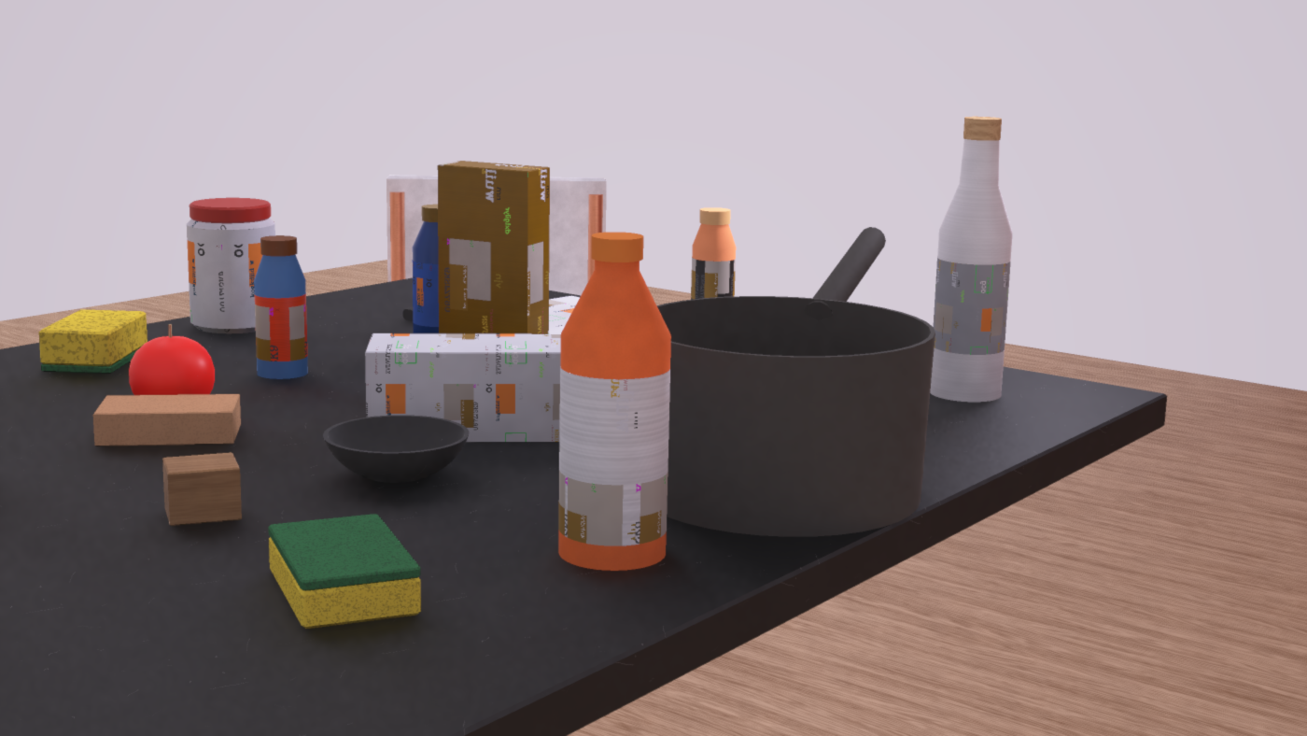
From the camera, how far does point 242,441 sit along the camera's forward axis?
122.8 centimetres

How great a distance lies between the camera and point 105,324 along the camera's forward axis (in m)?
1.44

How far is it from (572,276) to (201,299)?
1717mm

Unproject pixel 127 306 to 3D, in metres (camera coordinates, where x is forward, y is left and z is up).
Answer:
(6.226, 1.949, 0.227)

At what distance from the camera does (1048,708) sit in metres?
2.94

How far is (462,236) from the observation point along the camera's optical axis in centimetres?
146.2

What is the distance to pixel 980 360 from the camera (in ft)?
4.54

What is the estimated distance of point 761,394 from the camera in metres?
1.02

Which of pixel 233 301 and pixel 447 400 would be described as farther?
pixel 233 301

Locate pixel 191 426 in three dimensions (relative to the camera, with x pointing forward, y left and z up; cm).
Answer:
(121.2, 33.3, -4.2)

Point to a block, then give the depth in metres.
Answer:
(202,488), 1.039 metres

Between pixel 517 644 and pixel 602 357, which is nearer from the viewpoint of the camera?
pixel 517 644

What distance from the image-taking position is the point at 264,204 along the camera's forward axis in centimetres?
159.0

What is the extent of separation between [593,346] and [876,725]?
2.05m

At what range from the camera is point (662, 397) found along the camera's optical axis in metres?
0.97

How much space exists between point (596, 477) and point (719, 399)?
0.11 meters

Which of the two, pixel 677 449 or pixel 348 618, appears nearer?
pixel 348 618

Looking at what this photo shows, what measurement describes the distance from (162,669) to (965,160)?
0.80 m
